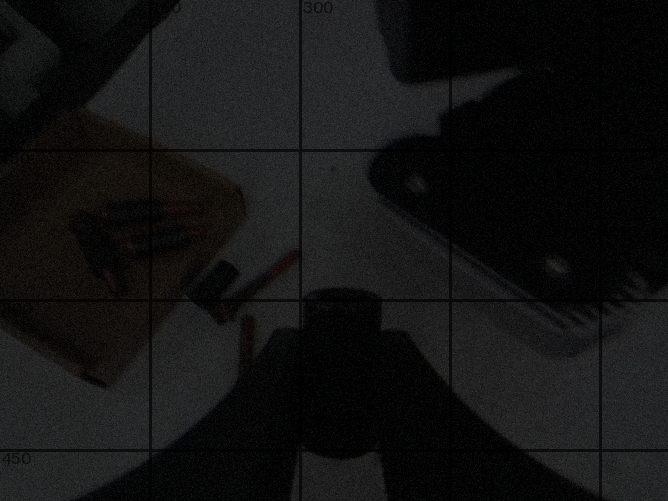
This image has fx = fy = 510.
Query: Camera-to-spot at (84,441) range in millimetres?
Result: 319 millimetres
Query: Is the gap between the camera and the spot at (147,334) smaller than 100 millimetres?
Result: nope
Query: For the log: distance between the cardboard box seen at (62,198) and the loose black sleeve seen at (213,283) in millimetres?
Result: 148 millimetres
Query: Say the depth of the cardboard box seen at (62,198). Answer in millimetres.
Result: 399 millimetres
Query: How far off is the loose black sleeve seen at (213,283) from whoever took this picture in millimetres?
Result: 350 millimetres
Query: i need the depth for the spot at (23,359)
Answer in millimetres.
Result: 343 millimetres
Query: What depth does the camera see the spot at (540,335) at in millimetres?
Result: 125 millimetres
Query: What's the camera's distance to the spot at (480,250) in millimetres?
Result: 123 millimetres
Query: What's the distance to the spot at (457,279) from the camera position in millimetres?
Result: 128 millimetres
